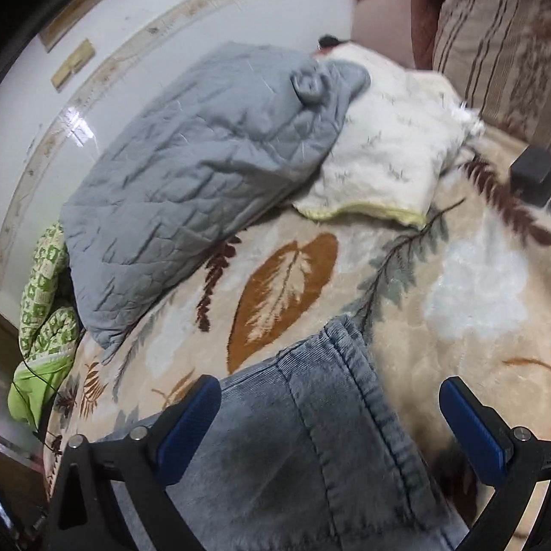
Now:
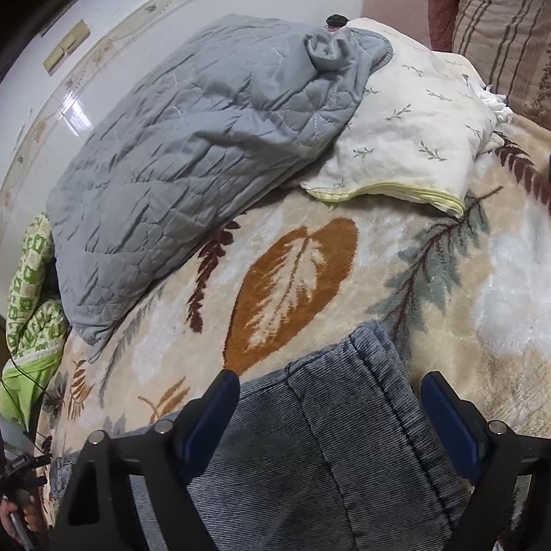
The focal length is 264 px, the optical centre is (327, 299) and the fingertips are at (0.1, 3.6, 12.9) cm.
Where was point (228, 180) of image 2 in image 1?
[230, 201]
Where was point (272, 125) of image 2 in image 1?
[266, 154]
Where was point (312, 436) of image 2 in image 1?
[296, 407]
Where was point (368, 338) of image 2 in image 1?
[337, 327]
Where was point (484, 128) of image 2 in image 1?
[449, 147]
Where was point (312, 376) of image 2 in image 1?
[296, 359]
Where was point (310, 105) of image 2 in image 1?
[298, 136]
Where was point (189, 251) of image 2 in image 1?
[197, 263]
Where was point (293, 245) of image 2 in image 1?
[286, 257]
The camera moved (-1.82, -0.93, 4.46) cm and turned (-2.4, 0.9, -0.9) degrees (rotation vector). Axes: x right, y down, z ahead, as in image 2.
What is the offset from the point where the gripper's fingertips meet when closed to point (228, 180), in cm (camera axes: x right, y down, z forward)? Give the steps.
Same point in image 1: (230, 201)
Lens distortion: too large to triangulate
Depth by eye ≈ 25.1 cm
Right of the camera ≈ -10.8 cm
Down from the camera ≈ -13.0 cm
From the fingertips = (right, down, depth) - fingertips = (-10.8, -13.0, 25.1) - (0.1, 3.6, 12.9) = (-10.9, -16.6, 12.2) cm
Between the fingers? no
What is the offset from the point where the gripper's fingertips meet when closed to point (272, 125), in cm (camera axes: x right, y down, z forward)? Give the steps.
Same point in image 1: (266, 154)
Lens distortion: too large to triangulate
Depth by eye ≈ 21.1 cm
Right of the camera ≈ -5.3 cm
Down from the camera ≈ -16.9 cm
From the fingertips = (right, down, depth) - fingertips = (-5.3, -16.9, 21.1) - (0.1, 3.6, 12.9) = (-5.4, -20.5, 8.2) cm
Between the fingers? no
